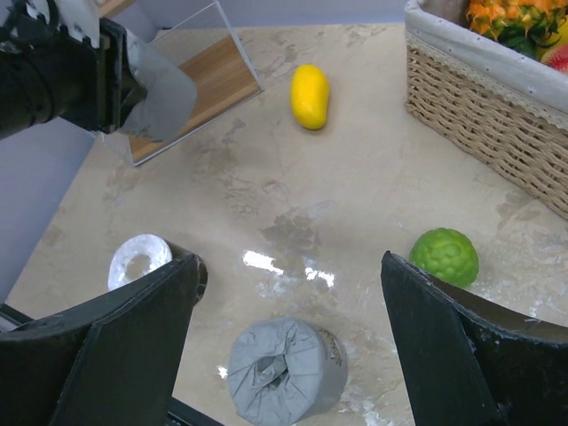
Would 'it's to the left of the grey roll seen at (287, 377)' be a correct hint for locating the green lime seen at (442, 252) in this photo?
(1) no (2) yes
(1)
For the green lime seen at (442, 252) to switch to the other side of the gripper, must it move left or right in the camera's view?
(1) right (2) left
(2)
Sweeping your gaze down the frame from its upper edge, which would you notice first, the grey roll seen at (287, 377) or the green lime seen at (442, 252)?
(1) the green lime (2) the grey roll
(1)
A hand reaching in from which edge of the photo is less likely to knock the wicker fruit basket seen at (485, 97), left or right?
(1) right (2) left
(2)
